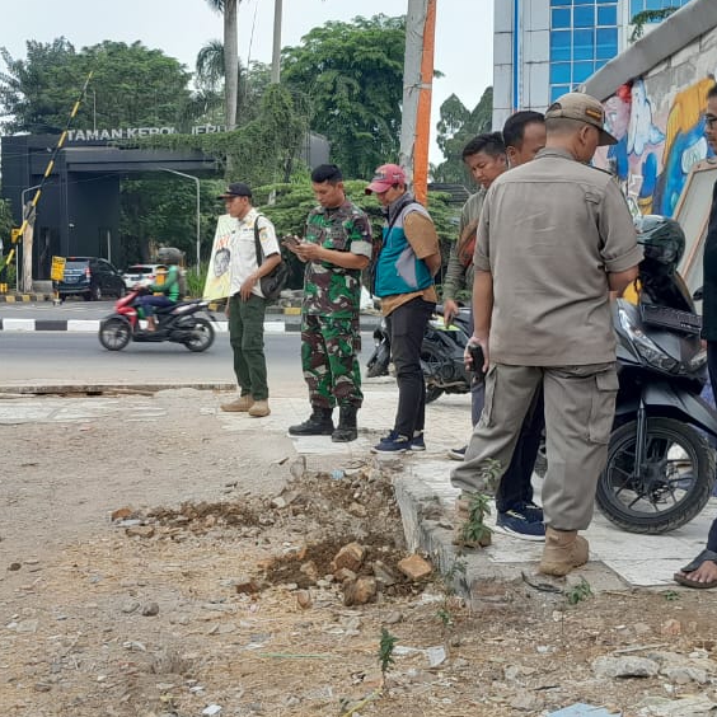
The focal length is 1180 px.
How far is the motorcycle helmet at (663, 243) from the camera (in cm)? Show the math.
Edge pixels: (637, 240), (685, 240)
Real size ~ 19.7 cm
Size in pixels = 685 - 637 = 48 px
Distance from the camera = focal length * real size / size in pixels = 1180 * 19.7 / 48 = 484.3 cm
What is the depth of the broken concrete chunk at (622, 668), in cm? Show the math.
Edge pixels: (592, 666), (660, 666)
Real size ~ 18.1 cm
Size in pixels = 660 - 592 = 68 px
Distance from the camera = focal length * real size / size in pixels = 1180 * 18.1 / 68 = 314.1 cm
